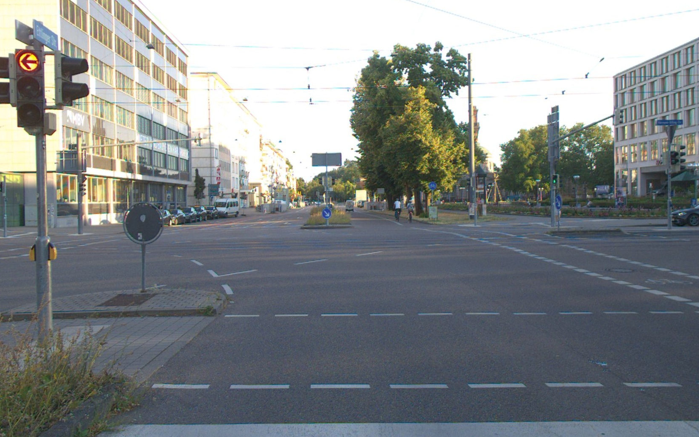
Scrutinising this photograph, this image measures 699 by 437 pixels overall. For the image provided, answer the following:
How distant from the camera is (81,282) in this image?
47.6ft

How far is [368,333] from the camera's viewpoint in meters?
8.42

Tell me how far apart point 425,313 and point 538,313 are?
1641mm

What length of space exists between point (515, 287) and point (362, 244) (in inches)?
449

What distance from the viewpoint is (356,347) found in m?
7.50

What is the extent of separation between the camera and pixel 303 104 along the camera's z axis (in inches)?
1132

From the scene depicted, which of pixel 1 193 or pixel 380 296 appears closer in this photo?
pixel 380 296

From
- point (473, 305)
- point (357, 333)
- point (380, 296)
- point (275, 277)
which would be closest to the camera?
point (357, 333)

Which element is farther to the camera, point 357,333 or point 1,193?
point 1,193

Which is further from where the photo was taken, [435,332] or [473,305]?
[473,305]

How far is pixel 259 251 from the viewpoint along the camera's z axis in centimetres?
2185

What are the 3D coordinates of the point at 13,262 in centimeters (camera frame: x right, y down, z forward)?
(-971, 121, 1975)

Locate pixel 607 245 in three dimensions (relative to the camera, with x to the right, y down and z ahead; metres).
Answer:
(7.98, 0.78, 21.22)

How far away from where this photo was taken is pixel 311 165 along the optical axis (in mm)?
45727

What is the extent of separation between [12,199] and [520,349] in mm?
50813

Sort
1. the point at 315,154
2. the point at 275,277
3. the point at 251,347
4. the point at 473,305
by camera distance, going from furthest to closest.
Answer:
the point at 315,154, the point at 275,277, the point at 473,305, the point at 251,347

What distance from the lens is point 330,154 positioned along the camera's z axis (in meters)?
46.1

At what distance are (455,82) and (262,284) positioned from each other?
57110mm

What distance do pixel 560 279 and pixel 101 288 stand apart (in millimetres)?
9164

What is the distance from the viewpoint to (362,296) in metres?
11.9

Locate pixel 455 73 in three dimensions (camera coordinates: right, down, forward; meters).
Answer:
(10.53, -13.68, 67.62)

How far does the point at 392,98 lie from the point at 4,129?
1354 inches

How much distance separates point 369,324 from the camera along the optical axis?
29.8 feet
